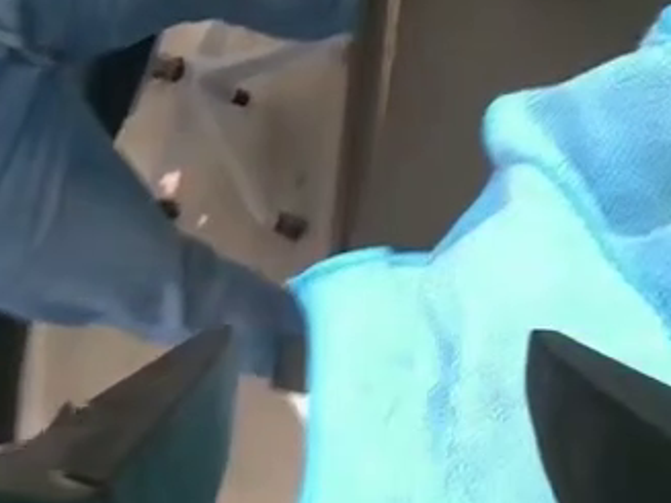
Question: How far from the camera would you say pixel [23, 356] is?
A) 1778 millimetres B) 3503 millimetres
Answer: A

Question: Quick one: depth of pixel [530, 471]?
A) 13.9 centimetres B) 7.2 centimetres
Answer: A

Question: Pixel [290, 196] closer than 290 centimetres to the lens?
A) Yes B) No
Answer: A

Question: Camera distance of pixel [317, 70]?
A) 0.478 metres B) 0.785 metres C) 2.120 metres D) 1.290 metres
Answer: D

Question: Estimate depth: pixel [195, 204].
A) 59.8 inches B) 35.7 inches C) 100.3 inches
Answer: A

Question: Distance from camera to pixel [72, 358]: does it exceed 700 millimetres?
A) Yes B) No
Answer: A

